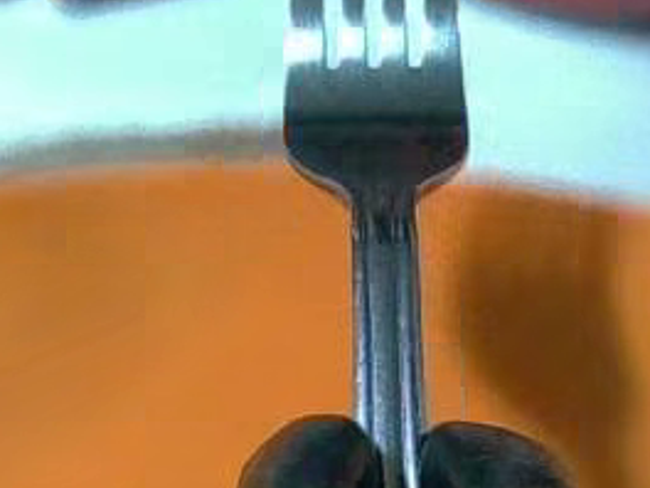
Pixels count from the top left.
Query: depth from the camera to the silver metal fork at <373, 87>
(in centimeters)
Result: Its depth is about 13.6 centimeters.
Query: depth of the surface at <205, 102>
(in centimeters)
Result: Its depth is about 22.3 centimeters.
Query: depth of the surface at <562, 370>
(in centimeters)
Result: Its depth is about 14.6 centimeters.
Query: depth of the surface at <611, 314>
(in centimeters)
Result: Its depth is about 15.3 centimeters.
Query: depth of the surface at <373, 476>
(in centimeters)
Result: Its depth is about 8.7 centimeters.
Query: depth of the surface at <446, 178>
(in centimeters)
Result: Its depth is about 13.2 centimeters.
